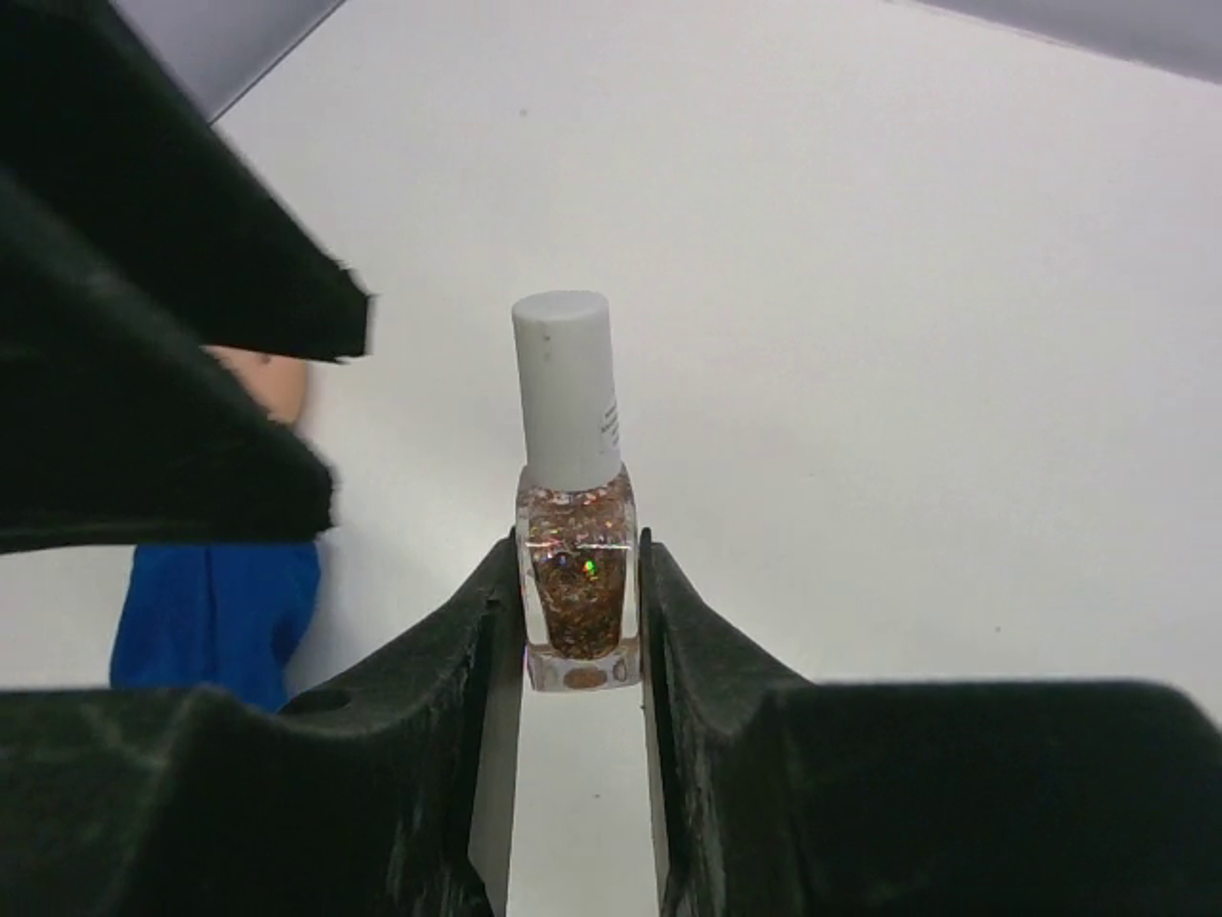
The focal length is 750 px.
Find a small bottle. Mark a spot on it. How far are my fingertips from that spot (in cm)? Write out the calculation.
Where the fingertips would meet: at (585, 561), depth ≈ 14.9 cm
Small bottle: at (575, 488), depth ≈ 12.3 cm
Ahead = object depth − fingertip depth = 12.3 − 14.9 = -2.6 cm
Right of the fingertips ≈ -0.1 cm
Down from the fingertips ≈ -1.5 cm
Total distance = √(ahead² + right² + down²) = √((-2.6)² + (-0.1)² + (-1.5)²) = 3.0 cm
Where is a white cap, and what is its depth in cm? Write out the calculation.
Location: (562, 329)
Edges: (558, 293), (575, 490)
Span in the image = √((575 − 558)² + (490 − 293)²) = 198 px
Physical span ≈ 3.1 cm
Distance from the camera = focal length × physical span / span in the image = 750 × 3.1 / 198 = 11.7 cm
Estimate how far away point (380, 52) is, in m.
0.57
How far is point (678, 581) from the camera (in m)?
0.12
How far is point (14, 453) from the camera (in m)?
0.08
